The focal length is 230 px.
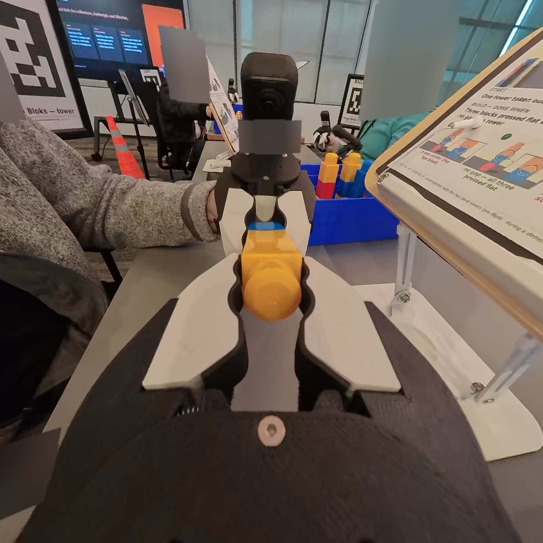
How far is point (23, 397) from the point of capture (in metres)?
0.253

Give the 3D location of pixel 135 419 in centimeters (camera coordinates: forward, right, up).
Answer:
(5.6, -3.3, -3.6)

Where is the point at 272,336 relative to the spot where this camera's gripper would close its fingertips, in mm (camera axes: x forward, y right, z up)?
(142, 1, -90)

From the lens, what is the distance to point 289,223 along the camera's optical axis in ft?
0.686

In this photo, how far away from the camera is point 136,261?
15.10 inches

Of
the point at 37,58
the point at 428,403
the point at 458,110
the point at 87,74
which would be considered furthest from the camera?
the point at 87,74

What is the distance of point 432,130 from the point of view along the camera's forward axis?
252mm

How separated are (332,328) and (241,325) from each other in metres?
0.032

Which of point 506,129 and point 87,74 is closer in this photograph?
point 506,129

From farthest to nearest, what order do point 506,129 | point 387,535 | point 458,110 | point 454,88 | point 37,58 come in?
1. point 454,88
2. point 37,58
3. point 458,110
4. point 506,129
5. point 387,535

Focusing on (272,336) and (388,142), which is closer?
(272,336)

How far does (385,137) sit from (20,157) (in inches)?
50.10

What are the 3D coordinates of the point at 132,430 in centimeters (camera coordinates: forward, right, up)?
(5.3, -3.3, -3.7)

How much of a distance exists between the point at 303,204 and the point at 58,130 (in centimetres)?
76.4

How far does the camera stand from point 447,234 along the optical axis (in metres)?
0.163

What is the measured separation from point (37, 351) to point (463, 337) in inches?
20.99

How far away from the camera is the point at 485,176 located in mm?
184

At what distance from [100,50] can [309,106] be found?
10.645 ft

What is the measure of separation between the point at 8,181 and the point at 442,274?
0.627m

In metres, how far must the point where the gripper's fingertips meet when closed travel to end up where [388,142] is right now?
1.259

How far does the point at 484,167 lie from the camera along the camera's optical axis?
18.8cm

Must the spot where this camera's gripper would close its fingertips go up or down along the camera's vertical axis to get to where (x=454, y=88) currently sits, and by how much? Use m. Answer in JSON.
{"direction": "up", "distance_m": 3.453}

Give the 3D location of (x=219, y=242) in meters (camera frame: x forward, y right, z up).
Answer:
(0.448, -0.103, 0.058)

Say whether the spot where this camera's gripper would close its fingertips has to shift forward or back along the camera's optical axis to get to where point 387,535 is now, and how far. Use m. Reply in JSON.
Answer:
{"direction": "back", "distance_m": 0.107}

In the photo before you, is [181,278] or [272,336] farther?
[181,278]

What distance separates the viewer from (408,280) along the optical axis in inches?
12.22

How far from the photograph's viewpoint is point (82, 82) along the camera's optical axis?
3.402 metres
